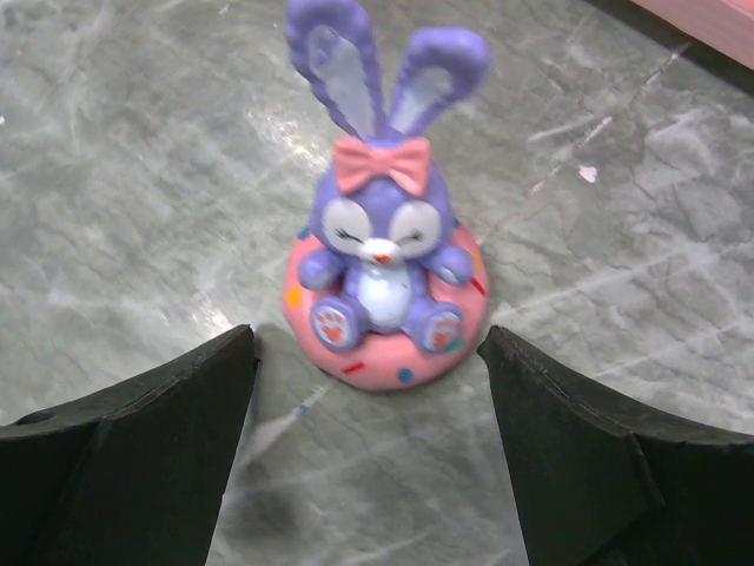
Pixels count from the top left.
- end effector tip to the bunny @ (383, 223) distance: 5 cm
